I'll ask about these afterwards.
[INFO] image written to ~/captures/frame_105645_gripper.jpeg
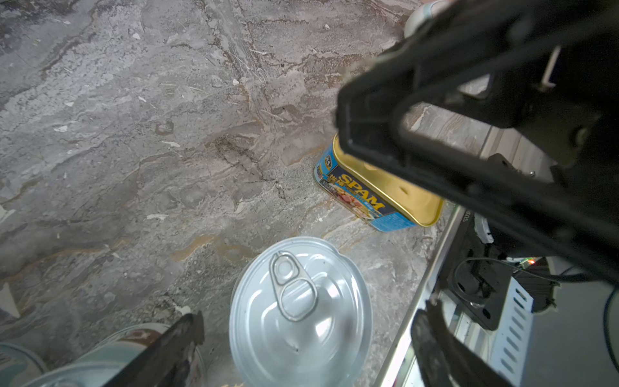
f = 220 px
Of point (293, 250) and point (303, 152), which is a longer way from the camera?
point (303, 152)

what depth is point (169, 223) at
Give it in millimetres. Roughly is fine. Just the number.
158

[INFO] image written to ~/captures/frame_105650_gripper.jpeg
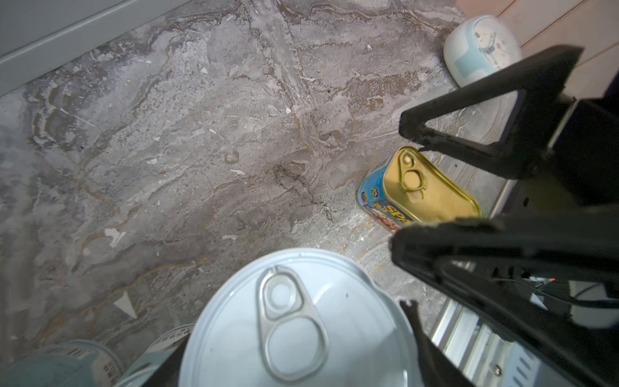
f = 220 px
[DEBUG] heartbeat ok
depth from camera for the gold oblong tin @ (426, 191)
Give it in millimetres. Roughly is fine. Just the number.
189

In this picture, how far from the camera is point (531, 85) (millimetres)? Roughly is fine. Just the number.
110

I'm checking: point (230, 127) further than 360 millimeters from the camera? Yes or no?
no

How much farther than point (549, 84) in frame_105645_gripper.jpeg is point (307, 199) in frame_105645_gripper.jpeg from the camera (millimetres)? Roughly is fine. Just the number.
91

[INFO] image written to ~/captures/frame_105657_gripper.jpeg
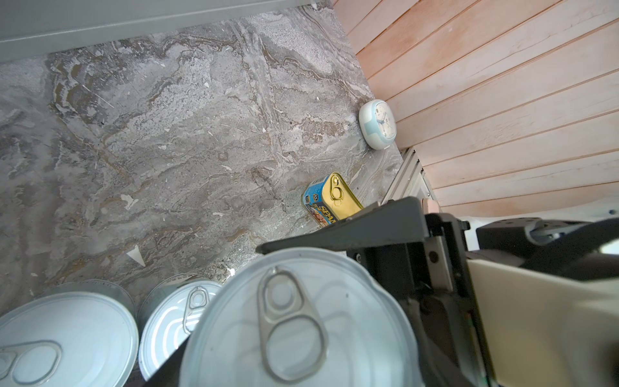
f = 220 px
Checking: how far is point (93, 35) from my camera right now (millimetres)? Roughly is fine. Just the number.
197

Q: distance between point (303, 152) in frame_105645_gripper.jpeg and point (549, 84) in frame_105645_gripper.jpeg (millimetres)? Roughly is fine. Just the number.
157

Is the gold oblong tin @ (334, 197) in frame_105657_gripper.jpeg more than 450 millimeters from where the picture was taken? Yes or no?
no

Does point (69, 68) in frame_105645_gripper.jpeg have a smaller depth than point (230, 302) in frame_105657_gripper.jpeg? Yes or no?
no

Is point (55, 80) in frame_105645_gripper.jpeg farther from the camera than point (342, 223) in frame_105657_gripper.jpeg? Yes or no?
yes

